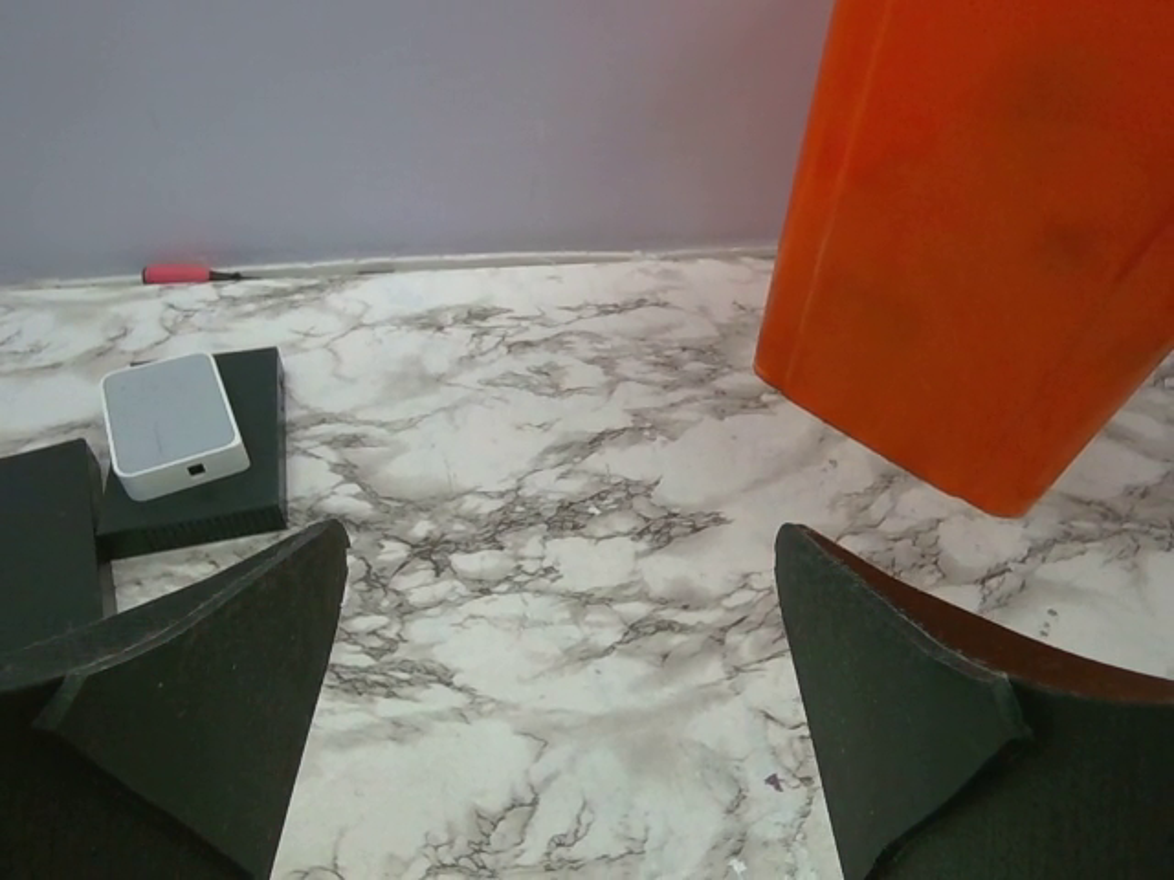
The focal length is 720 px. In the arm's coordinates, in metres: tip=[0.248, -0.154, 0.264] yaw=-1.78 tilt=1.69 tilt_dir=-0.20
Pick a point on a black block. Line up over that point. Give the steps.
Black block: pixel (239, 505)
Where the gripper would land: below the image
Offset right in the image ≈ -0.185 m
Offset up in the image ≈ 0.195 m
Image right, in the arm's axes = (cos(yaw), sin(yaw)) = (cos(-1.78), sin(-1.78)) = (-0.208, -0.978)
Image up, in the arm's axes = (-sin(yaw), cos(yaw)) = (0.978, -0.208)
Move = offset right · image right + offset up · image up = -0.185 · (-0.208, -0.978) + 0.195 · (0.978, -0.208) = (0.229, 0.140) m
Target = tip + move = (0.248, -0.154) + (0.229, 0.140) = (0.477, -0.014) m
Length of the move = √(0.229² + 0.140²) = 0.268 m
Lined up before the move (within 0.02 m)? 0.268 ≥ 0.02, so no
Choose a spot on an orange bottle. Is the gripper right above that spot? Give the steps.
Orange bottle: pixel (973, 303)
Where the gripper would land: below the image
Offset right in the image ≈ 0.252 m
Offset up in the image ≈ 0.282 m
Image right, in the arm's axes = (cos(yaw), sin(yaw)) = (cos(-1.78), sin(-1.78)) = (-0.208, -0.978)
Image up, in the arm's axes = (-sin(yaw), cos(yaw)) = (0.978, -0.208)
Move = offset right · image right + offset up · image up = 0.252 · (-0.208, -0.978) + 0.282 · (0.978, -0.208) = (0.223, -0.305) m
Target = tip + move = (0.248, -0.154) + (0.223, -0.305) = (0.471, -0.459) m
Length of the move = √(0.223² + (-0.305)²) = 0.378 m
Lined up (within 0.02 m)? 0.378 ≥ 0.02, so no
